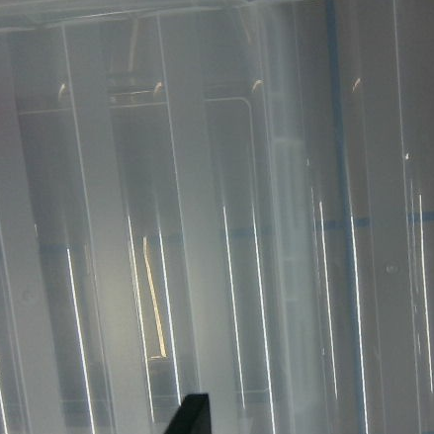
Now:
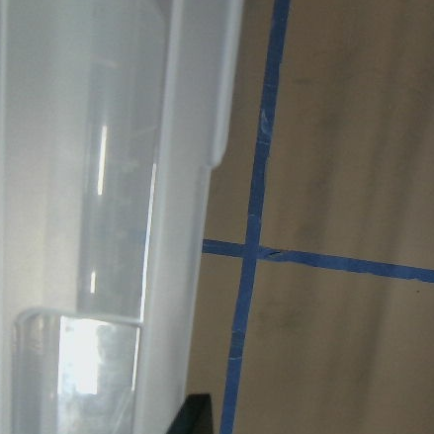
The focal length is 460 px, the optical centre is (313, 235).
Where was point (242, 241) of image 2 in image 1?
[341, 216]
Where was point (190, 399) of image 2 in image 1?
on the gripper
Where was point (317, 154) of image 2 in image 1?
[376, 148]
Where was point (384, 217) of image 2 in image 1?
[431, 179]
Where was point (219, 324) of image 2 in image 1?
[336, 280]
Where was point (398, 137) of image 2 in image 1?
[427, 124]
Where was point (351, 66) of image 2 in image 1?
[385, 87]
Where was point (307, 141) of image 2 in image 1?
[368, 141]
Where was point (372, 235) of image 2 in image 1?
[426, 193]
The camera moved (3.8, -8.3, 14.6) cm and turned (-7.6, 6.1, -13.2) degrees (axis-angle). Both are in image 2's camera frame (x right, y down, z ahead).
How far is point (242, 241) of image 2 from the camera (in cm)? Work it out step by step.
Match in image 1: (341, 216)
Lens distortion: small
Corrected for the turn = (341, 216) rotated by (7.6, -6.1, 13.2) degrees = (303, 156)
Disparity in y = 156 − 241 = -85 px
Pixels from centre = 156 − 235 = -79 px
Depth = (focal length × move down − pixels from centre × move ahead) / disparity = (460 × (-8.3) − (-79) × 14.6) / (-85) = (-3818 − (-1153.4)) / (-85) = -2664.6 / (-85) = 31.3 cm
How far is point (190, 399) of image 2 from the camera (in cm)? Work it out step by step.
Match in image 1: it moves with the camera, so can't triangulate
Depth by eye ≈ 13.9 cm
